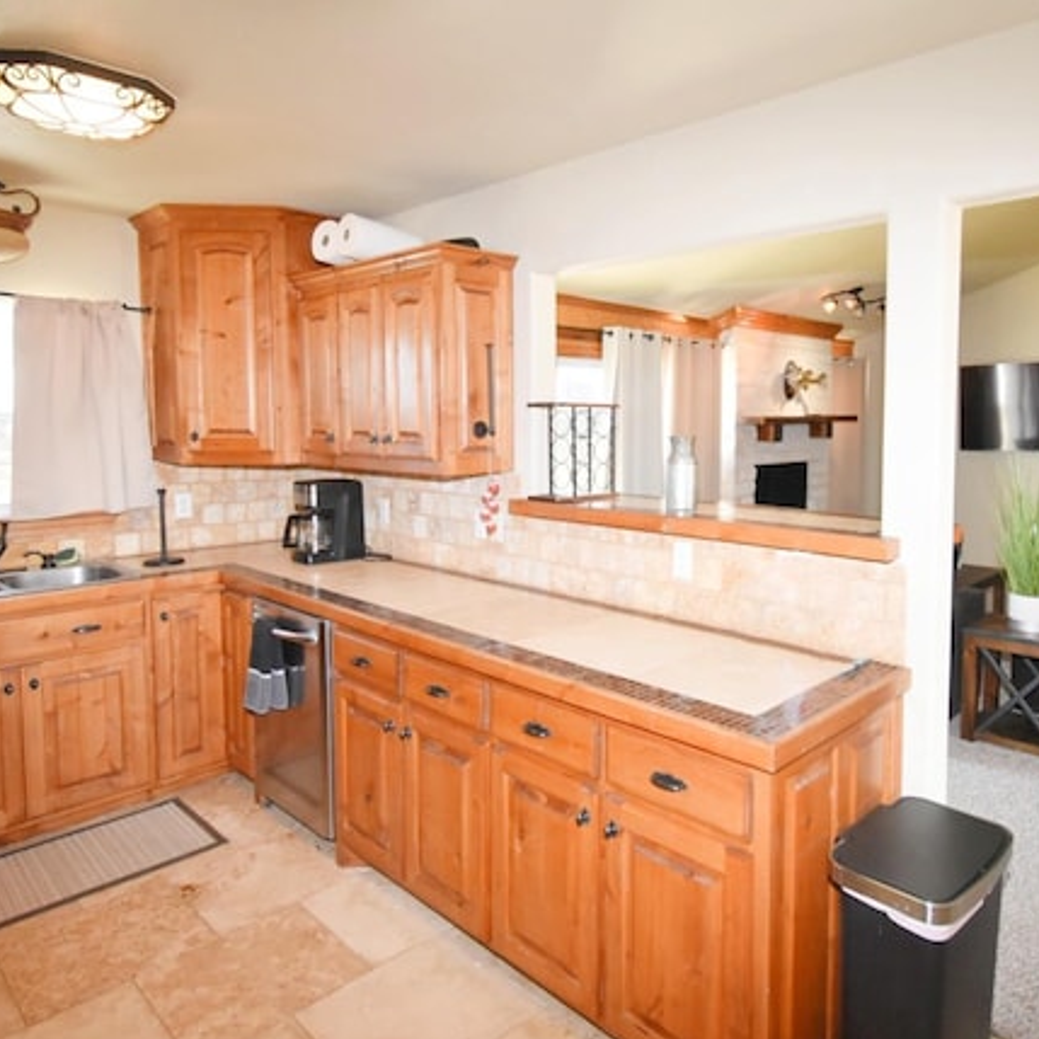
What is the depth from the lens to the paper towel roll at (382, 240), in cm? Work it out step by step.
Edges: (338, 220), (423, 245)
Real size across the view ≈ 34.6 cm
Size in pixels = √((423 - 338)² + (245 - 220)²) = 89 px
Focal length ≈ 840 px
Depth = focal length · real size / size in pixels = 840 · 34.6 / 89 = 326.6 cm
